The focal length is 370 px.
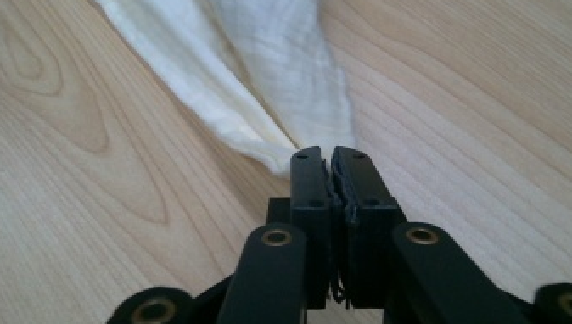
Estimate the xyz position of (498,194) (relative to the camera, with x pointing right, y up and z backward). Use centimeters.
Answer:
(7.9, -1.2, -13.5)

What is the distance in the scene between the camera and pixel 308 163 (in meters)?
0.094

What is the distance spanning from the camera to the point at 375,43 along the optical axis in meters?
0.164

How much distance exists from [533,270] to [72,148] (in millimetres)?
174

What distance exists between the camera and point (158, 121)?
149 millimetres

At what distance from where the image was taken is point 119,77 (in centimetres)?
15.8

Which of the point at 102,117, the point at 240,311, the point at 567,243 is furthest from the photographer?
the point at 102,117

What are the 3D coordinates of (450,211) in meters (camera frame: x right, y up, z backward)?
(0.060, -0.018, -0.133)

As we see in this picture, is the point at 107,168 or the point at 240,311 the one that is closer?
the point at 240,311

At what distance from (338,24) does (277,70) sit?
0.143 ft

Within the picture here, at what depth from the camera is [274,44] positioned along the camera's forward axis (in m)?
0.146

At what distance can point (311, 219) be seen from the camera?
0.075 m

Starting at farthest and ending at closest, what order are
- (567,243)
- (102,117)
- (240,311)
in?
(102,117) > (567,243) > (240,311)

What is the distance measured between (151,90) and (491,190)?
0.140 m

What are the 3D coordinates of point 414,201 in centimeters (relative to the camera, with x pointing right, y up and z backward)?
(4.7, -1.4, -13.4)

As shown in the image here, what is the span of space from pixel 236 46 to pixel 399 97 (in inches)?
2.84

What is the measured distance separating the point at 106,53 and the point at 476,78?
162 mm

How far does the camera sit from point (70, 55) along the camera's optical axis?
0.163 meters

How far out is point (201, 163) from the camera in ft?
0.464

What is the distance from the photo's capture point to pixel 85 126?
14.8 centimetres

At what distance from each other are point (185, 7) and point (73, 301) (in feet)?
0.420

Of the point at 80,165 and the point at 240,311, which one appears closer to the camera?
the point at 240,311
